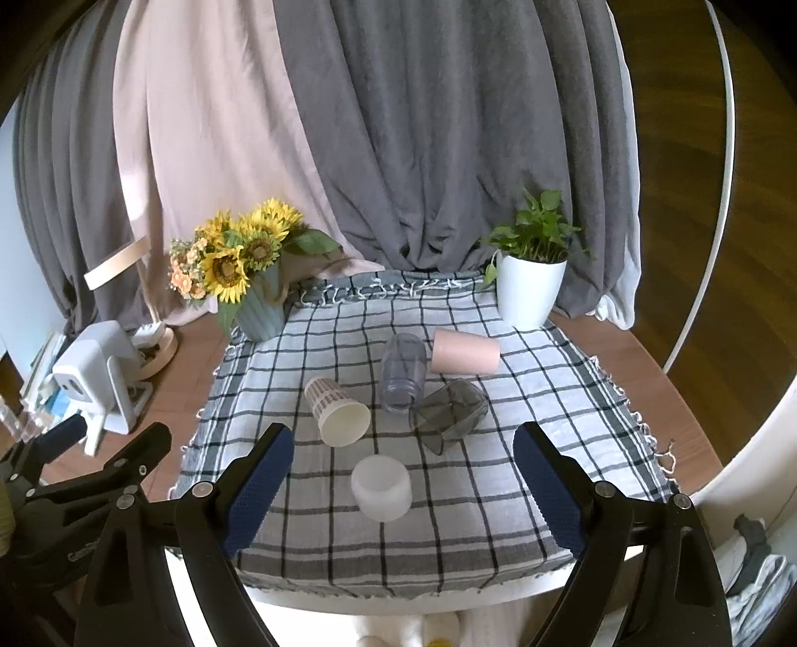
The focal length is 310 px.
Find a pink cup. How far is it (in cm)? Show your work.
Location: (458, 353)
Edges: (432, 349), (499, 359)
Size in the image = √((499 - 432)² + (359 - 349)²) = 68 px
True size ≈ 10.7 cm
Distance from the camera = focal length × true size / size in the image = 310 × 10.7 / 68 = 48.8 cm
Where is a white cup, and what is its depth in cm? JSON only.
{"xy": [380, 479], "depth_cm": 29.7}
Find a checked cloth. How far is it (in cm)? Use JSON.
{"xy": [474, 529], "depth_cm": 29.7}
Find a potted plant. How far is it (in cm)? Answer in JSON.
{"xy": [527, 274], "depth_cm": 50.6}
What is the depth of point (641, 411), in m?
0.398
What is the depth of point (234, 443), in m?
0.399
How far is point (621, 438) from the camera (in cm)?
36.1
